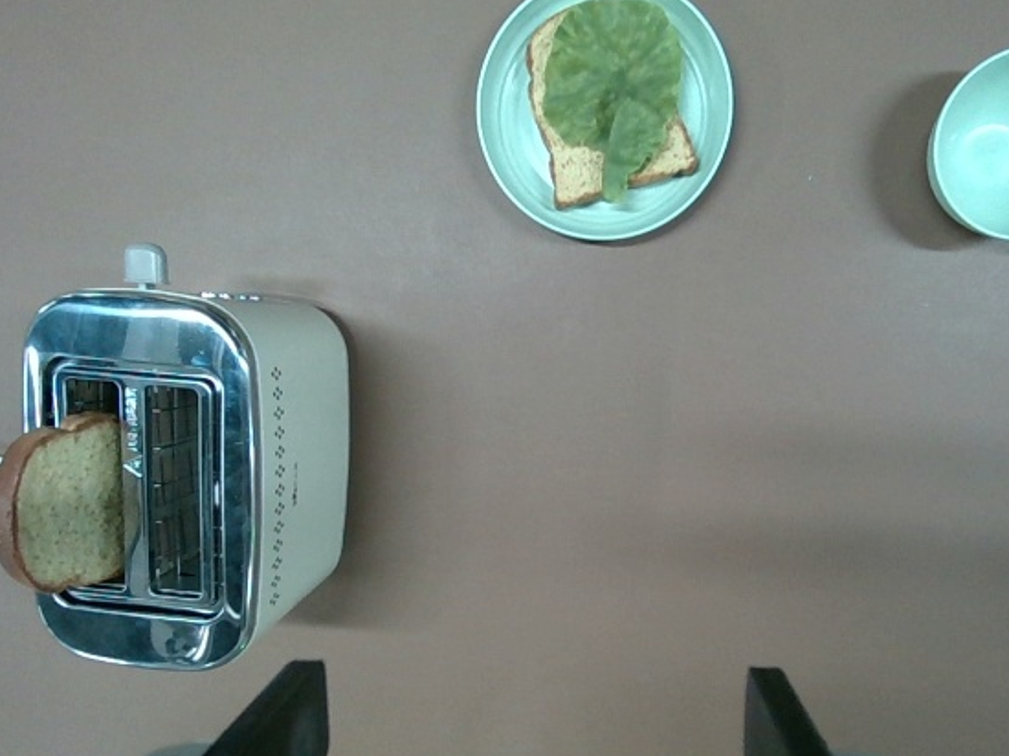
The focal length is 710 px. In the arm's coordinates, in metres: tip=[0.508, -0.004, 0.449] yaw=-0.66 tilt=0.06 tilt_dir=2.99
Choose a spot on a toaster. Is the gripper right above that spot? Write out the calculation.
Toaster: at (222, 388)
Going straight down, the gripper lands at: (599, 446)
Error right in the image ~ -0.227 m
Error up in the image ~ 0.064 m
Image right, in the arm's axes = (cos(yaw), sin(yaw)) = (cos(-0.66), sin(-0.66)) = (0.790, -0.613)
Image up, in the arm's axes = (-sin(yaw), cos(yaw)) = (0.613, 0.790)
Move = error right * image right + error up * image up = -0.227 * (0.790, -0.613) + 0.064 * (0.613, 0.790) = (-0.140, 0.190) m
Target = tip + move = (0.508, -0.004) + (-0.140, 0.190) = (0.368, 0.186) m
Length of the move = sqrt((-0.140)**2 + 0.190**2) = 0.236 m
Lined up (within 0.02 m)? 0.236 >= 0.02, so no
